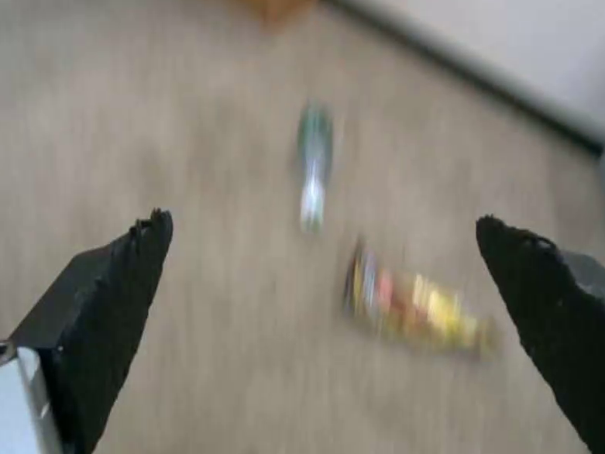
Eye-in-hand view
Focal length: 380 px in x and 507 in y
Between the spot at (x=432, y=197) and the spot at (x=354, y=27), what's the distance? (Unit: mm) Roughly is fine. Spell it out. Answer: five hundred sixty-six millimetres
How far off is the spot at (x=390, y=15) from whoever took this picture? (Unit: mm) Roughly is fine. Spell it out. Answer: one thousand sixty-seven millimetres
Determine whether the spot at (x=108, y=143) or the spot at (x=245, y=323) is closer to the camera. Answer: the spot at (x=245, y=323)
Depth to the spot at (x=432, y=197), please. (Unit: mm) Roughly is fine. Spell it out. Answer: six hundred eighty-four millimetres
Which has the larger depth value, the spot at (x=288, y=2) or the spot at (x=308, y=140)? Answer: the spot at (x=288, y=2)
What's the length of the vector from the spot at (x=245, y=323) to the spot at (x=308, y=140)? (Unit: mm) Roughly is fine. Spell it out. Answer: two hundred forty-six millimetres
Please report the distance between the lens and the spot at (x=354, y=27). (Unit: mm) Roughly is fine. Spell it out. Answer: one thousand eighty-three millimetres
